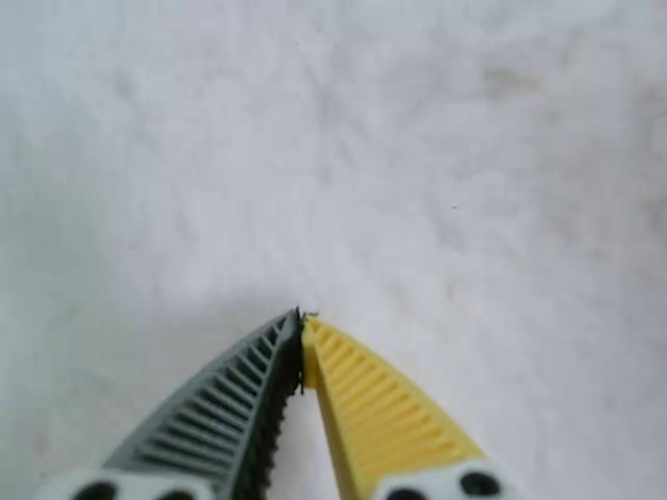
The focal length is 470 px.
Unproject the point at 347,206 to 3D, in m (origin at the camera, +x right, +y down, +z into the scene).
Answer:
(0.004, -0.013, 0.143)

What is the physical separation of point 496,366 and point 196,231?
0.320 ft

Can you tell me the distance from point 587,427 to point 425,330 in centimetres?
4.9

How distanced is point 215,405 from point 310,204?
69mm

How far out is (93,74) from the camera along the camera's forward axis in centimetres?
15.8

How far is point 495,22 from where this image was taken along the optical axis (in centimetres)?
14.5

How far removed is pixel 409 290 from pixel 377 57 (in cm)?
7.3

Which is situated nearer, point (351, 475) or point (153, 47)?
point (351, 475)

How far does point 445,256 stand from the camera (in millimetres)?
138

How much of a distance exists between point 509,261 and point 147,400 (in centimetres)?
11.4

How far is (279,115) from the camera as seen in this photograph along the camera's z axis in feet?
0.489

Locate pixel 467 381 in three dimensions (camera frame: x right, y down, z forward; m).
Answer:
(0.037, 0.037, 0.132)

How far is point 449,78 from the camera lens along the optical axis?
0.475 ft

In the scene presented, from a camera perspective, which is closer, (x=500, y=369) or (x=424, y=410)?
(x=424, y=410)

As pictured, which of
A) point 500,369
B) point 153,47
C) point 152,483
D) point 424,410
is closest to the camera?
point 152,483

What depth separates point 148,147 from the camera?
0.152m

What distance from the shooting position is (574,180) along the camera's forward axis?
0.136m

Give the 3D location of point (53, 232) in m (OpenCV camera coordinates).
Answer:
(-0.090, -0.006, 0.152)

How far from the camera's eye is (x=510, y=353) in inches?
5.20

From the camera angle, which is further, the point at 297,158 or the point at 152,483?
the point at 297,158

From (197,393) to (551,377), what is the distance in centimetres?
9.4

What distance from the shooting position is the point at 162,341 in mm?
143

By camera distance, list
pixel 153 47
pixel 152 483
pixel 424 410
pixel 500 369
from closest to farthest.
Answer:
1. pixel 152 483
2. pixel 424 410
3. pixel 500 369
4. pixel 153 47
